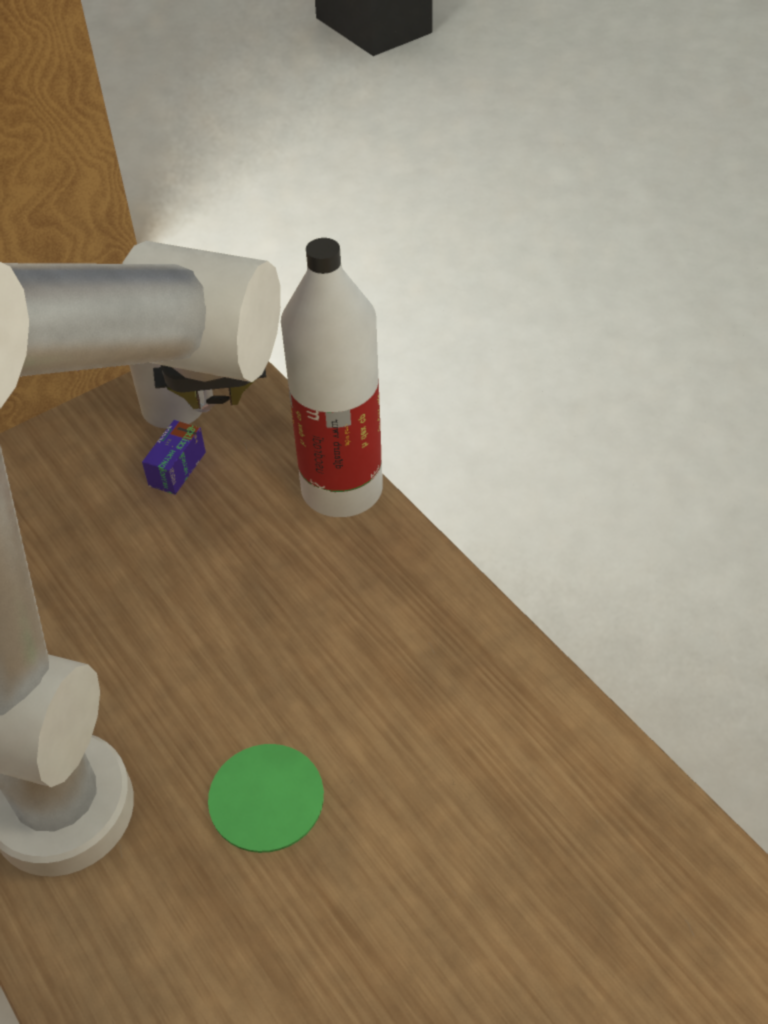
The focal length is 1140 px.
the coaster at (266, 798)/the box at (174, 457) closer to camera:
The coaster
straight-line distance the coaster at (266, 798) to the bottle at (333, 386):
14.7 inches
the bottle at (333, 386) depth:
41.3 inches
